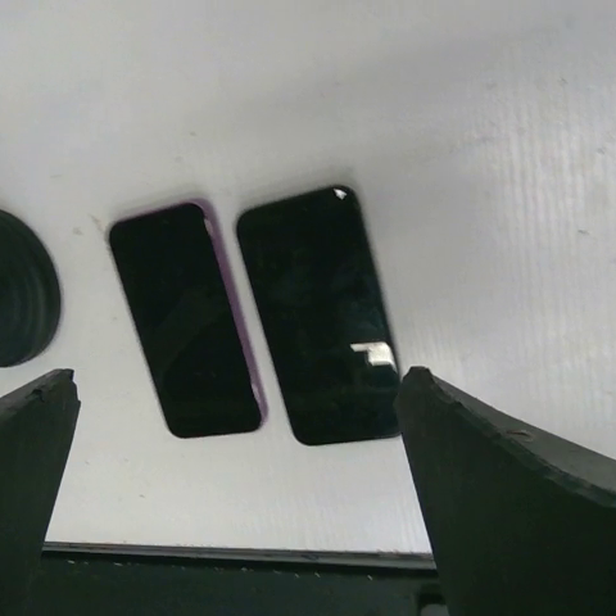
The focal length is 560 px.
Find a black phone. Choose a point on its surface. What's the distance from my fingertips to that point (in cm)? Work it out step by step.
Where the fingertips would meet: pixel (239, 379), depth ~ 14.9 cm
Black phone: pixel (302, 236), depth ~ 30.6 cm
Forward = object depth - fingertip depth = 30.6 - 14.9 = 15.7 cm
Right of the fingertips ~ 3.3 cm
Down from the fingertips ~ -6.0 cm
Straight-line distance = sqrt(forward**2 + right**2 + down**2) = sqrt(15.7**2 + 3.3**2 + (-6.0)**2) = 17.1 cm
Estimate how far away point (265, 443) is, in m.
0.35
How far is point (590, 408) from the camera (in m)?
0.29
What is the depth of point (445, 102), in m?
0.27
